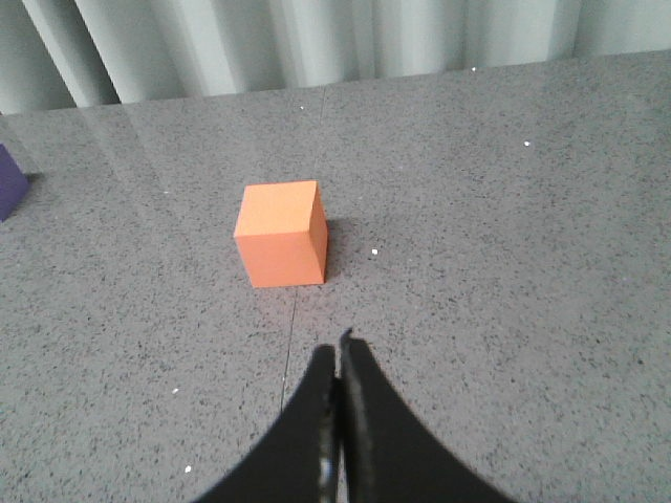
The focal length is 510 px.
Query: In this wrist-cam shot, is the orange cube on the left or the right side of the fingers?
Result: Confirmed: left.
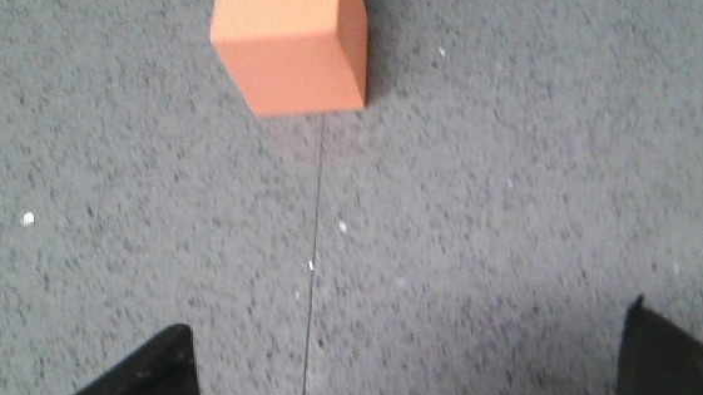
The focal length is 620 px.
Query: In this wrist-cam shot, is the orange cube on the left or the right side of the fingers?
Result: Confirmed: left.
